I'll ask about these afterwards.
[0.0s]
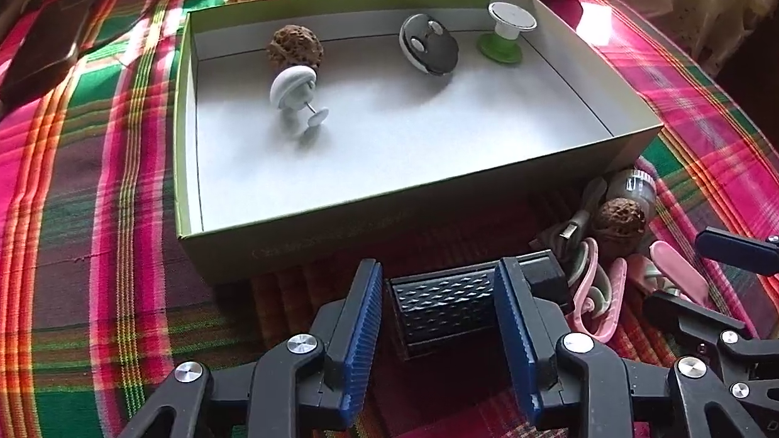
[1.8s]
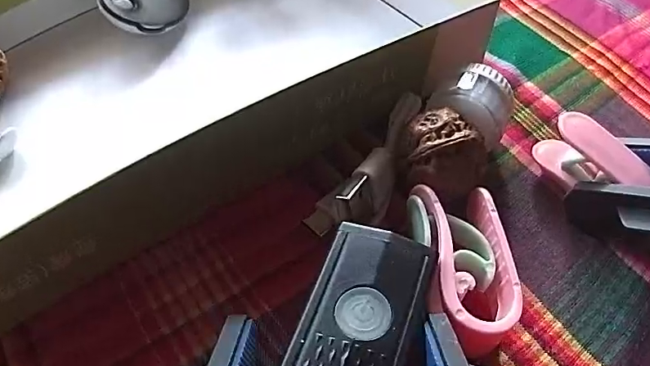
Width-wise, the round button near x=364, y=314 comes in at 1.2 centimeters.
